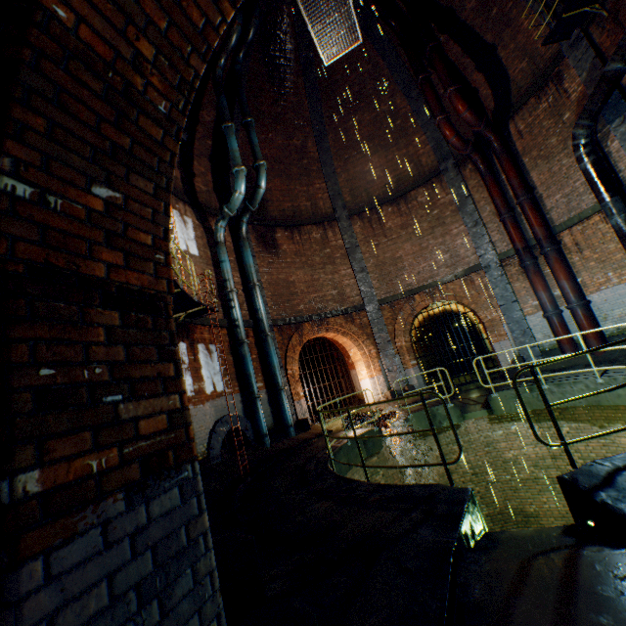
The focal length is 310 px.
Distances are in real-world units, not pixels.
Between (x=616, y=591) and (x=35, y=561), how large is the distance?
3.42 metres

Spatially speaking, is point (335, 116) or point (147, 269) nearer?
point (147, 269)

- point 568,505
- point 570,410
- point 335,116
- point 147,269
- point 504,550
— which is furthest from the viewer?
point 335,116

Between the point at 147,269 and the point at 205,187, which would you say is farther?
the point at 205,187

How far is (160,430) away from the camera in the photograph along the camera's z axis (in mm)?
1630

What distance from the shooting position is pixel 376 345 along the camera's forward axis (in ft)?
48.7

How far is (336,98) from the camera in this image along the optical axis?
51.4 ft

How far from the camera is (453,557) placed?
112 inches

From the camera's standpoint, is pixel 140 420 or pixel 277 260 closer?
pixel 140 420

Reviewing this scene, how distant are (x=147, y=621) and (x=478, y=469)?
466 inches

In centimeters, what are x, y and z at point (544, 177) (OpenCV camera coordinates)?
(859, -503, 1162)

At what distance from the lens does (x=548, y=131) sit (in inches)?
442

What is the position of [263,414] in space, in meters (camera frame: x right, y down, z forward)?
(-1.72, 3.52, 10.90)

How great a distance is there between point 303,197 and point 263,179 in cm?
433

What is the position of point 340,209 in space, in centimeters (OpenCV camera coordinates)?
(145, -538, 1631)

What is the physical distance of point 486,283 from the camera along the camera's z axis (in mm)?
13578

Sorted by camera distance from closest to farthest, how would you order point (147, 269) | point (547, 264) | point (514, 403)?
1. point (147, 269)
2. point (514, 403)
3. point (547, 264)

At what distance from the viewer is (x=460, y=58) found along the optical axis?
1312 cm

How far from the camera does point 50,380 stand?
1.25 metres

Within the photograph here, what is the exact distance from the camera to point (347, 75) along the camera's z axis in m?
15.2

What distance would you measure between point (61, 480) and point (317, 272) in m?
14.5

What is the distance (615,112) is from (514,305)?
21.8ft

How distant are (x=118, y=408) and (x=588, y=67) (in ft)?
47.7
